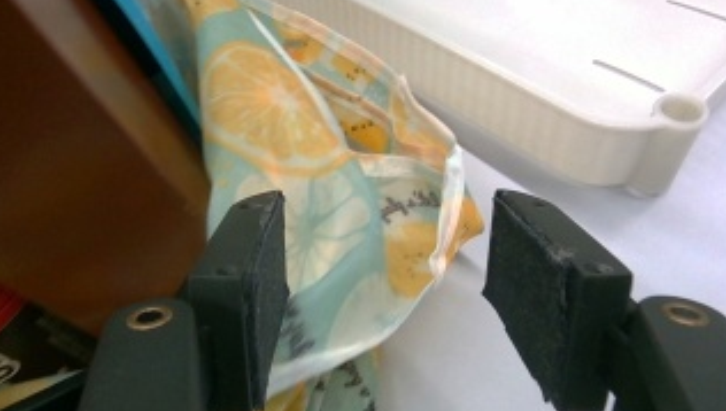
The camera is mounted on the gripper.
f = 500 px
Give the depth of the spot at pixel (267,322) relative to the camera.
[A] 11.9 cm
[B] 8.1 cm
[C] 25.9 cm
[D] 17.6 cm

B

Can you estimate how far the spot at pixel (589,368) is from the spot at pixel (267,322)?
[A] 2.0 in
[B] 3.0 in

A

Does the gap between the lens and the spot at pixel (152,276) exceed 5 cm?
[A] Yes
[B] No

A

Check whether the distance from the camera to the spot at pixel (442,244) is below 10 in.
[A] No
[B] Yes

B

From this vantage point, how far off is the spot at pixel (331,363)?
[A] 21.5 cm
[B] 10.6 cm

B

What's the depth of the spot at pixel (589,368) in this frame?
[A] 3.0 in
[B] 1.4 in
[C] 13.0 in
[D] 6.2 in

A

